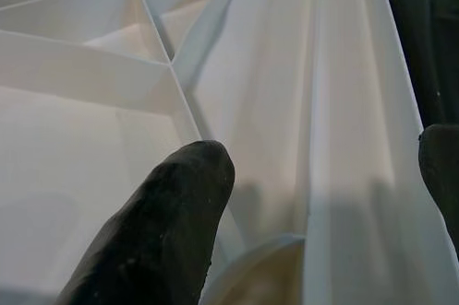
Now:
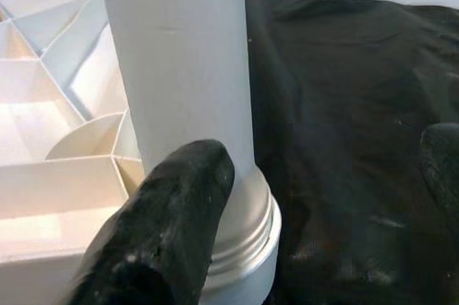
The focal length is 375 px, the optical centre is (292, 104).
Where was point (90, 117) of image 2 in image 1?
hidden
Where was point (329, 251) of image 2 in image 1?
out of view
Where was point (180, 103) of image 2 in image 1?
out of view
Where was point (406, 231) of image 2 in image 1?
out of view
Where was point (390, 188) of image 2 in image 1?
out of view
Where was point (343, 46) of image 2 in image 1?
out of view
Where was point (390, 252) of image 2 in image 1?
out of view
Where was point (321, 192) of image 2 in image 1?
out of view
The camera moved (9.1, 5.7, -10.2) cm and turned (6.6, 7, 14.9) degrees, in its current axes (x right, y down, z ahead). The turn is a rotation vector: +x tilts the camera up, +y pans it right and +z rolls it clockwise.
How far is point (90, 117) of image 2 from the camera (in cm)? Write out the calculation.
Match in image 1: hidden, so can't triangulate
Estimated depth ≈ 24.1 cm
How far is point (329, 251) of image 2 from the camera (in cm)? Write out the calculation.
Match in image 1: out of view, so can't triangulate
Estimated depth ≈ 16.0 cm
